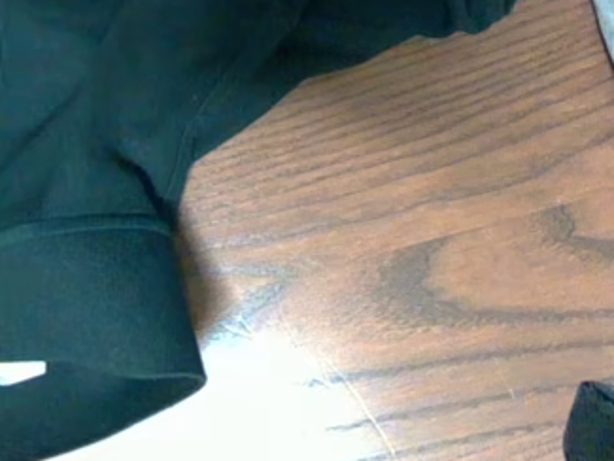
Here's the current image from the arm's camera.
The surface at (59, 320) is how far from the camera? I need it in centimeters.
25.5 centimeters
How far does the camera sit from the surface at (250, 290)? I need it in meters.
0.280 meters
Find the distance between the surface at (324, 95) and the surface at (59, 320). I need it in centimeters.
15.3 centimeters
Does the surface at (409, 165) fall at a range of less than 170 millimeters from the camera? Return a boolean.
false
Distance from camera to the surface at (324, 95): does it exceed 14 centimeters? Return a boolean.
true
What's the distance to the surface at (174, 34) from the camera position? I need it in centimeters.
27.5 centimeters
